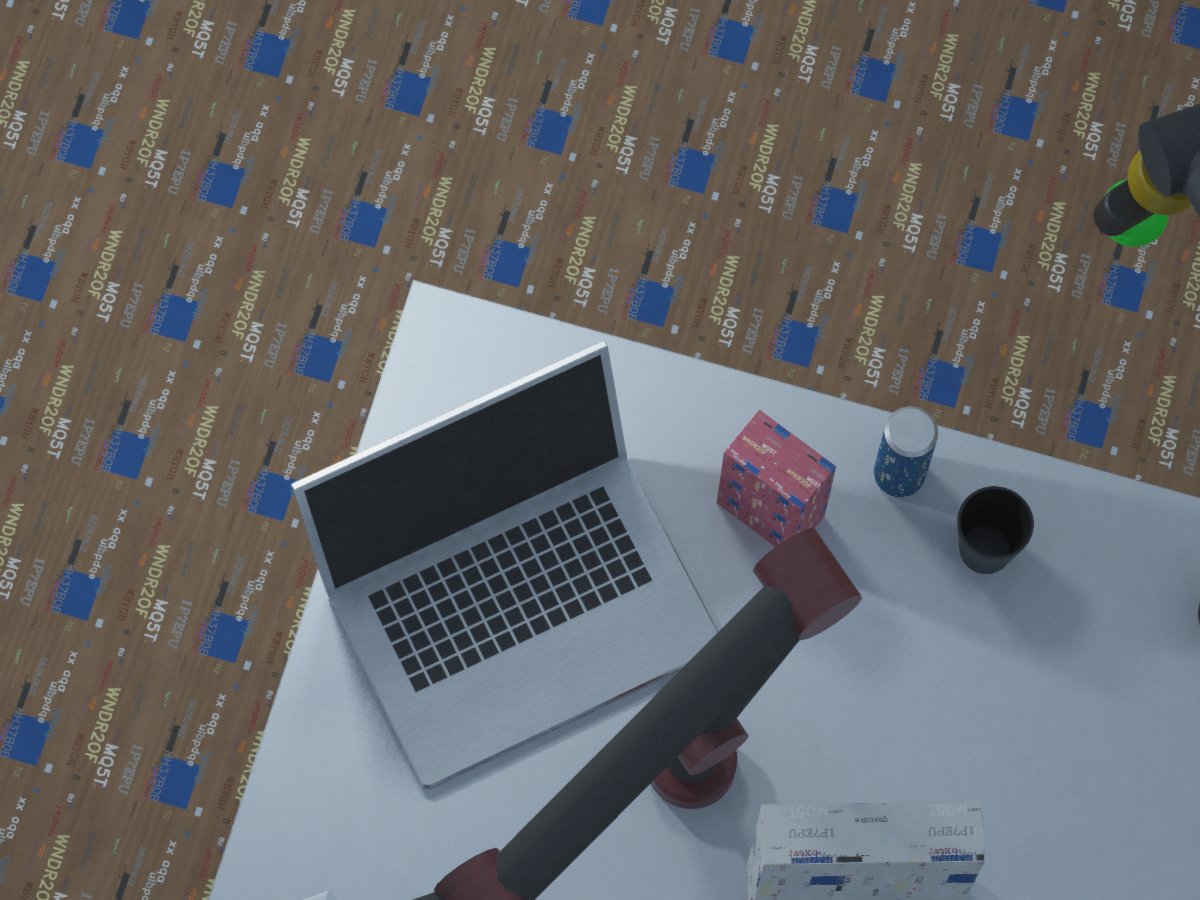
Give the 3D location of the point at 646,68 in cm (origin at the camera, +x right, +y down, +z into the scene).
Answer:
(5.8, -47.9, 461.6)

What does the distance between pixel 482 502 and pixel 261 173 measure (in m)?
1.017

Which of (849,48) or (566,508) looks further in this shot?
(849,48)

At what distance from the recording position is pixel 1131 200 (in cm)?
345.8

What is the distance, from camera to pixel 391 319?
4.500 m

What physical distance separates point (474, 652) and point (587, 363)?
1.054ft

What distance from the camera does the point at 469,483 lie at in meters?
3.637

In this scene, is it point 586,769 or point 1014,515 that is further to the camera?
point 1014,515

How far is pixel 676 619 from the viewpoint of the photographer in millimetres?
3678

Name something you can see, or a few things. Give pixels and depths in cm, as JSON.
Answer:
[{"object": "can", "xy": [905, 451], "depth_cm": 361.1}, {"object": "laptop", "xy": [502, 568], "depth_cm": 369.2}]

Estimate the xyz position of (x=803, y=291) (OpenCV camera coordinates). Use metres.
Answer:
(0.250, -0.195, 4.521)

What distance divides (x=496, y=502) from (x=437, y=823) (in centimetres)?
32.7

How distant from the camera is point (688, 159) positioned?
4.576m

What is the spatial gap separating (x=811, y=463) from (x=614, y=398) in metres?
0.211

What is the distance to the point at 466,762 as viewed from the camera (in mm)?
3627

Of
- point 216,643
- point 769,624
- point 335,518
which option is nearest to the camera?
point 769,624

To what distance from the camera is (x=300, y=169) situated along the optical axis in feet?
14.973

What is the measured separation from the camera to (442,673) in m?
3.655
